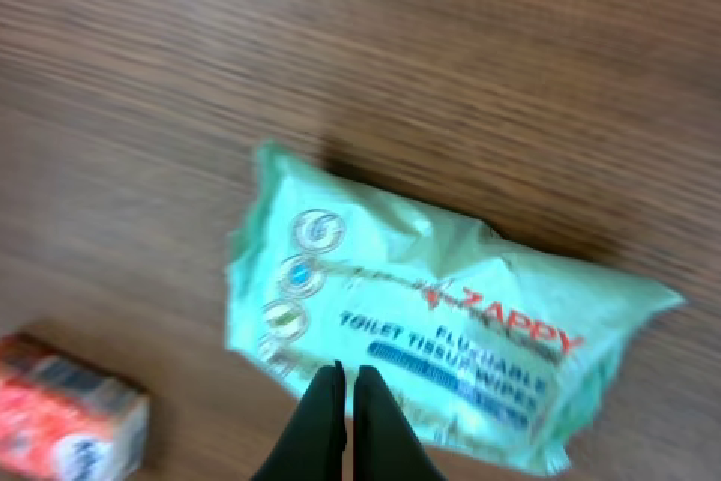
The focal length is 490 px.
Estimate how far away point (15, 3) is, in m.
0.16
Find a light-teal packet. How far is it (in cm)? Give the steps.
Location: (380, 283)
Endpoints: (231, 250), (607, 385)
Size in the image = sqrt((607 - 231)^2 + (385 - 250)^2) = 400 px
Real size: about 11.3 cm
Distance = focal length * real size / size in the image = 490 * 11.3 / 400 = 13.8 cm
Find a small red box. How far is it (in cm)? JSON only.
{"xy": [54, 418], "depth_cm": 19.6}
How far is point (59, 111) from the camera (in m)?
0.17
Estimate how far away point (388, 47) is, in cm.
14.1
